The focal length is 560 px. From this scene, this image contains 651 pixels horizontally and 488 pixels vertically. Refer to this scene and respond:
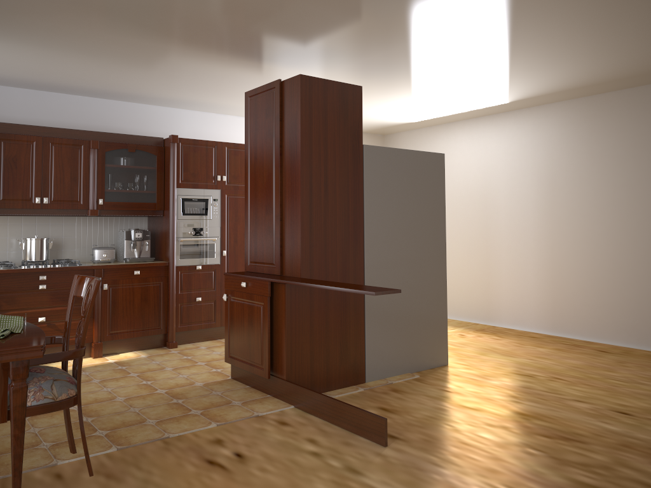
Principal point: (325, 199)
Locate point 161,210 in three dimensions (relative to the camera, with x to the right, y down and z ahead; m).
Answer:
(-1.60, 0.11, 5.50)

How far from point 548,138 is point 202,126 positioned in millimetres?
3789

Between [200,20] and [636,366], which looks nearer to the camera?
[200,20]

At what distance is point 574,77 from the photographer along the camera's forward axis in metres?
4.95

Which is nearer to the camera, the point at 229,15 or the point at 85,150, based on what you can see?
the point at 229,15

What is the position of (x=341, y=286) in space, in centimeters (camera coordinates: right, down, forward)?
(9, 50, 319)

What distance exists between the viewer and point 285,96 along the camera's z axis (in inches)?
157

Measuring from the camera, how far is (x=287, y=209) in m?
3.94

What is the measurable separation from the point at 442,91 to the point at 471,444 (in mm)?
3440

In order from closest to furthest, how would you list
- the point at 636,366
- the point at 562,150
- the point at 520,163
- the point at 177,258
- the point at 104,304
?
the point at 636,366 < the point at 104,304 < the point at 177,258 < the point at 562,150 < the point at 520,163

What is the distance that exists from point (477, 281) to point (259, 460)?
14.7 ft

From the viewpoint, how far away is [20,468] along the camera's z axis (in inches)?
72.7

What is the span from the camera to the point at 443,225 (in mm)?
4686

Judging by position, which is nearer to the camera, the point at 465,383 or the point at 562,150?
the point at 465,383

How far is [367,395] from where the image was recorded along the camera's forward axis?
3.82m

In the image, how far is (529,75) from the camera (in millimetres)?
4878

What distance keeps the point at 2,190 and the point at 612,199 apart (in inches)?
218

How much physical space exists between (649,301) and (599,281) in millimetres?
483

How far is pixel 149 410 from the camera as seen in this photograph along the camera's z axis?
11.5 ft

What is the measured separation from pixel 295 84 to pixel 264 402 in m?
2.14

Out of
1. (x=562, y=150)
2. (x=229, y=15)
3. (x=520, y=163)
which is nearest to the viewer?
(x=229, y=15)

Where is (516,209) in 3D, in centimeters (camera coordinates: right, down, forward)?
(214, 12, 630)

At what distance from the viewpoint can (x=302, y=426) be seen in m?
3.24
